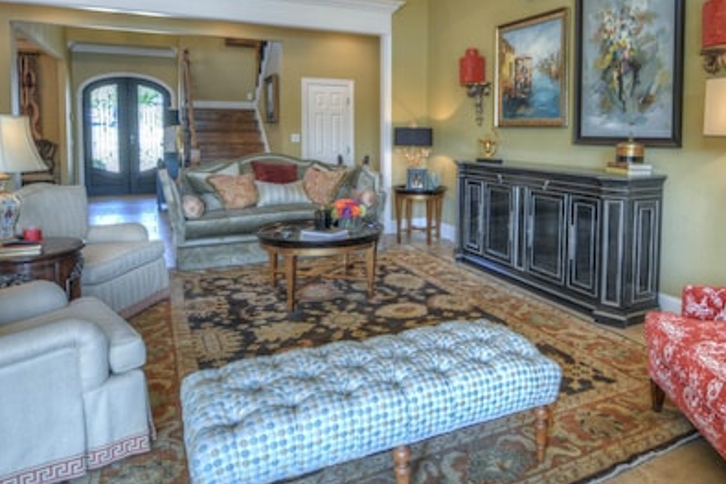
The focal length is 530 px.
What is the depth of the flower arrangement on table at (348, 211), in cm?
412.5
